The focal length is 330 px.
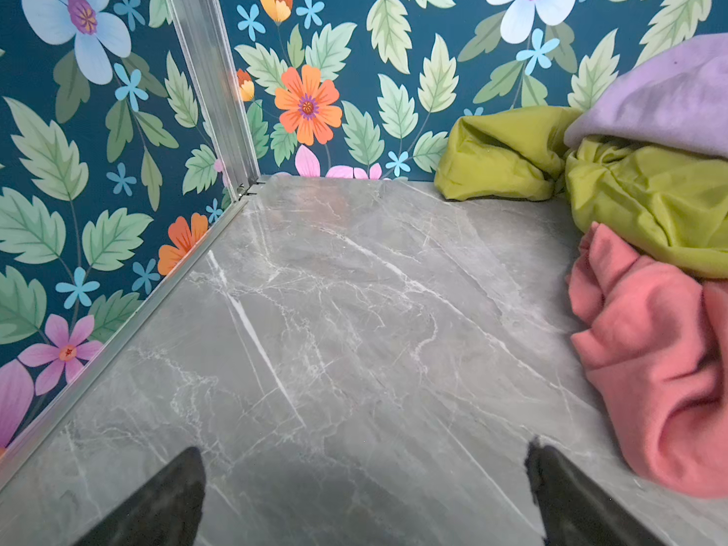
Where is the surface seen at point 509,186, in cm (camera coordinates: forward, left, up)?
(35.0, -15.6, 8.7)

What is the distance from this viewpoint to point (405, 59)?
0.376 meters

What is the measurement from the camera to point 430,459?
0.176m

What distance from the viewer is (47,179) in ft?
0.876

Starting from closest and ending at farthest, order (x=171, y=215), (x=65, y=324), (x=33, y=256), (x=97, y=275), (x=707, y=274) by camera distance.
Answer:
(x=707, y=274) < (x=33, y=256) < (x=65, y=324) < (x=97, y=275) < (x=171, y=215)

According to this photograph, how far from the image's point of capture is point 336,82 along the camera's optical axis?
1.328 ft

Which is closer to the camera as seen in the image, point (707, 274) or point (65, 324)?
point (707, 274)

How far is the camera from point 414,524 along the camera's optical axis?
0.510 feet

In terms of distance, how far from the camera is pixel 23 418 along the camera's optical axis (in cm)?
25.7

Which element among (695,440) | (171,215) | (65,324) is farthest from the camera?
(171,215)

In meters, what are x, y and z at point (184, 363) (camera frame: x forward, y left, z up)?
(0.233, 0.124, -0.059)

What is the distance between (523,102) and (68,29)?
17.02 inches

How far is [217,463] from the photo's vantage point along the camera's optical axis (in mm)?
182

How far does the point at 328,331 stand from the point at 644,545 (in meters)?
0.198

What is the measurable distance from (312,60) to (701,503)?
474 mm

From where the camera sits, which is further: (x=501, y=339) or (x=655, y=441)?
(x=501, y=339)

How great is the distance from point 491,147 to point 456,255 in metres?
0.137

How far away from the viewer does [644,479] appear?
0.155 m

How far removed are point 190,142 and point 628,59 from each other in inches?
19.51

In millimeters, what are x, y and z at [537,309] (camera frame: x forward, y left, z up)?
(249, -133, -26)

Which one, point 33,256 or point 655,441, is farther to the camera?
point 33,256

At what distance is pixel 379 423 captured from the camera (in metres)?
0.192

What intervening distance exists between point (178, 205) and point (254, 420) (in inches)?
11.83
